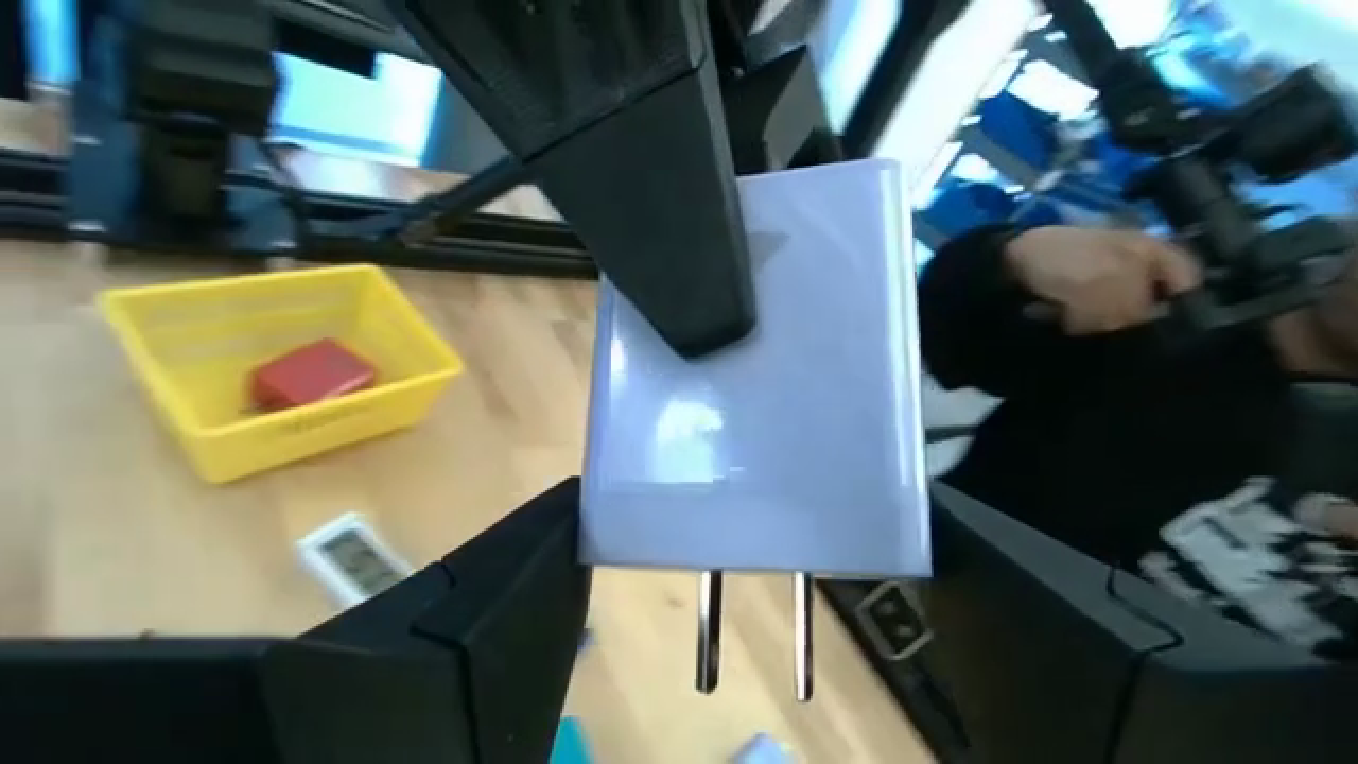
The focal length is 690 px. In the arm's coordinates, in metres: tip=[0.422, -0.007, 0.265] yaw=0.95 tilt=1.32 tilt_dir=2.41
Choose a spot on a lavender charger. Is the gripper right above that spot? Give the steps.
Lavender charger: pixel (754, 363)
Where the gripper would land: (748, 508)
Offset right in the picture ~ -0.013 m
Offset up in the picture ~ -0.002 m
Picture right, in the arm's axes = (cos(yaw), sin(yaw)) = (cos(0.95), sin(0.95)) = (0.582, 0.813)
Picture up, in the arm's axes = (-sin(yaw), cos(yaw)) = (-0.813, 0.582)
Move = offset right * picture right + offset up * picture up = -0.013 * (0.582, 0.813) + (-0.002) * (-0.813, 0.582) = (-0.006, -0.012) m
Target = tip + move = (0.422, -0.007) + (-0.006, -0.012) = (0.416, -0.019) m
Distance to move = sqrt((-0.006)**2 + (-0.012)**2) = 0.013 m
Lined up (within 0.02 m)? 0.013 < 0.02, so yes
